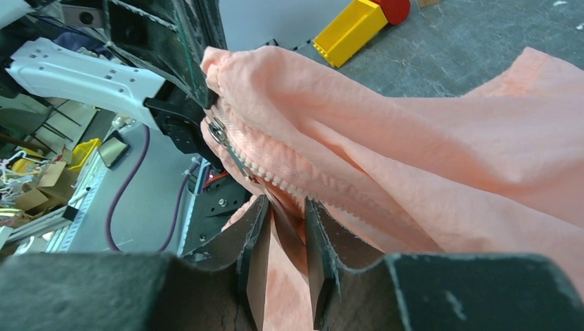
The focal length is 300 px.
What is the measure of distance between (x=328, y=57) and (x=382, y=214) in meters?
0.371

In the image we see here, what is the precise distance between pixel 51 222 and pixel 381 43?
2.519 ft

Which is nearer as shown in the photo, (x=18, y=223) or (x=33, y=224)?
(x=33, y=224)

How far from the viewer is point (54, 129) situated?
3452 millimetres

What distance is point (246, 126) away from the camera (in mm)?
113

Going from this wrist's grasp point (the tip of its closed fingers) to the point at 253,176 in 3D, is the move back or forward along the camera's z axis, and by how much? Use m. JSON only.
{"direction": "back", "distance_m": 0.025}

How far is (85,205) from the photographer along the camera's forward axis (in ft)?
2.165

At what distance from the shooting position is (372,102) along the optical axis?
0.405ft

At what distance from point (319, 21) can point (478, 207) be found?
0.569 metres

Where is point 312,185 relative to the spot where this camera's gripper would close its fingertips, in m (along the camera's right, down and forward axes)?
(0.010, -0.009, -0.034)

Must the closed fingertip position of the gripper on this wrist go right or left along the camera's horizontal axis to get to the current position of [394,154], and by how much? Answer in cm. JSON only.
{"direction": "right", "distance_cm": 4.8}

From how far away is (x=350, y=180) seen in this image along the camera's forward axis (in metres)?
0.116

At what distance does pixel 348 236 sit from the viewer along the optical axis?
0.300 feet

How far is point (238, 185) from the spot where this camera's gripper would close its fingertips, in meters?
0.274

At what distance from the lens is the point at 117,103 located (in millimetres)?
369

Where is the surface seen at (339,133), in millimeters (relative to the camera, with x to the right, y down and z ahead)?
(20, -13, 121)

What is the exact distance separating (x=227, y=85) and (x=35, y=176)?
3017 mm

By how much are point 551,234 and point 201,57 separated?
200 millimetres

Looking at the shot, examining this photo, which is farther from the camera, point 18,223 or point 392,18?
point 18,223

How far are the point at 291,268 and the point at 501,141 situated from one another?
21.0 cm

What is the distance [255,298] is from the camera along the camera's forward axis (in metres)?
0.082

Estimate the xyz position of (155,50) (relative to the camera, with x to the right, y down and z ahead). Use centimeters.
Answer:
(-6.9, -5.9, 15.1)

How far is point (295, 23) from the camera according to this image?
2.012ft

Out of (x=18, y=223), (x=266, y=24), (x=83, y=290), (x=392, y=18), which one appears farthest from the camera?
(x=18, y=223)

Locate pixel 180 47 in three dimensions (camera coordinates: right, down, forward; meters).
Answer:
(-0.049, -0.053, 0.131)

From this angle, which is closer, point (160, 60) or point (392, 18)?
point (160, 60)

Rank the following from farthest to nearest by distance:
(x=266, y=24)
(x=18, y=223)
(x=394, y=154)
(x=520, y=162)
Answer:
1. (x=18, y=223)
2. (x=266, y=24)
3. (x=520, y=162)
4. (x=394, y=154)
